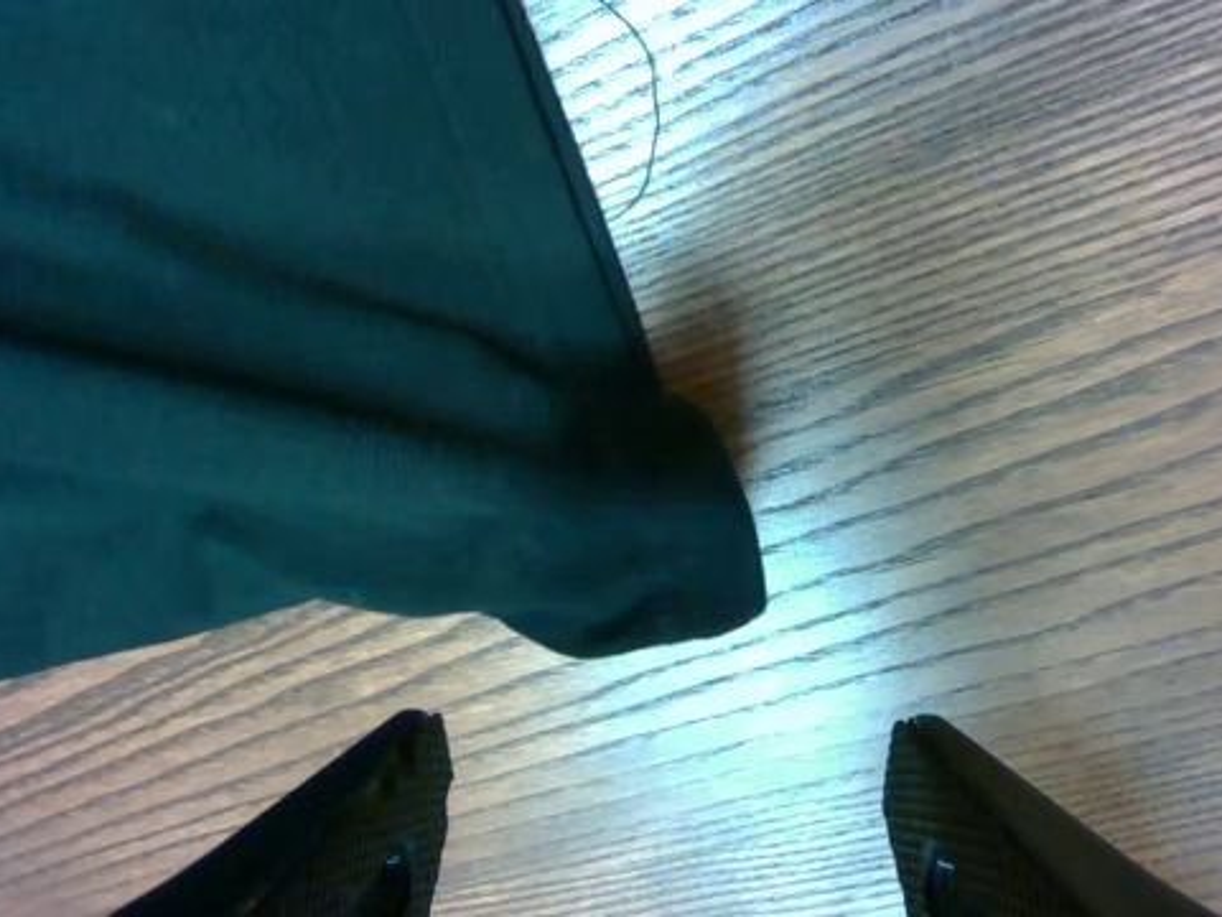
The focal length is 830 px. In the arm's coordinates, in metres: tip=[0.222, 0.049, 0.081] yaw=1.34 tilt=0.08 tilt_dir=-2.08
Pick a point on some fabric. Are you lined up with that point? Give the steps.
Fabric: pixel (260, 385)
Going straight down, the gripper lands at: (699, 461)
Error right in the picture ≈ -0.093 m
Error up in the picture ≈ 0.014 m
Picture right, in the arm's axes = (cos(yaw), sin(yaw)) = (cos(1.34), sin(1.34)) = (0.229, 0.973)
Picture up, in the arm's axes = (-sin(yaw), cos(yaw)) = (-0.973, 0.229)
Move = error right × picture right + error up × picture up = -0.093 × (0.229, 0.973) + 0.014 × (-0.973, 0.229) = (-0.035, -0.087) m
Goal = tip + move = (0.222, 0.049) + (-0.035, -0.087) = (0.187, -0.038) m
Length of the move = √((-0.035)² + (-0.087)²) = 0.094 m
Lined up (within 0.02 m)? 0.094 ≥ 0.02, so no
